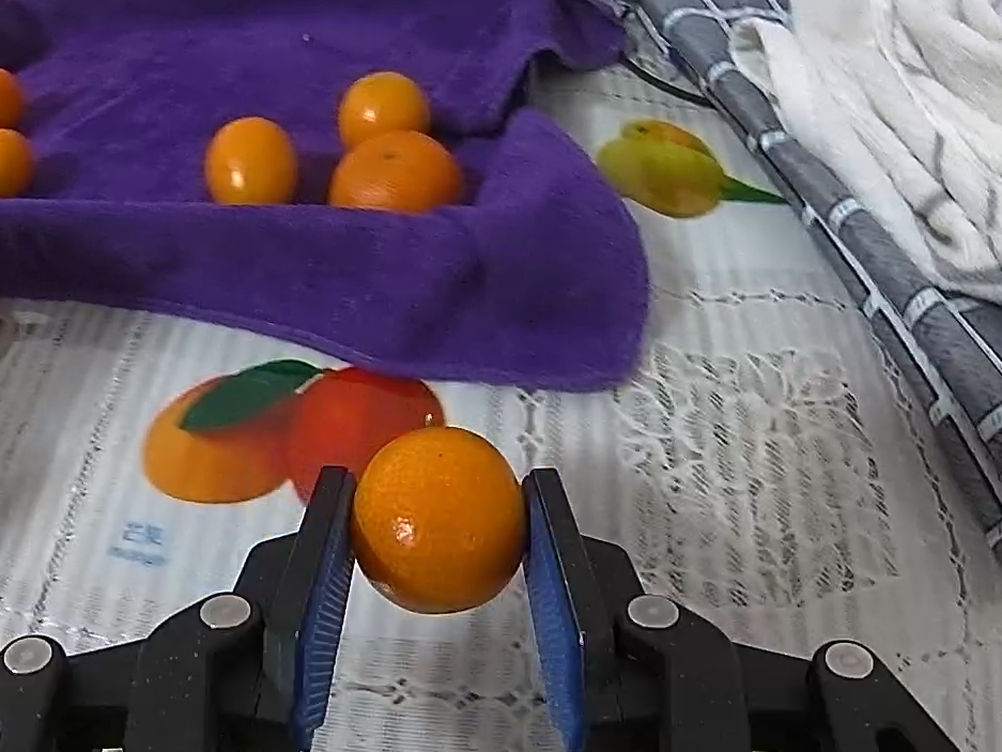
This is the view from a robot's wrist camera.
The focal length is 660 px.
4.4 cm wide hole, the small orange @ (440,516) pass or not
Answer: yes
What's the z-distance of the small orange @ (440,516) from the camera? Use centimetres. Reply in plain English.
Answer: Somewhere near 10.0 cm.
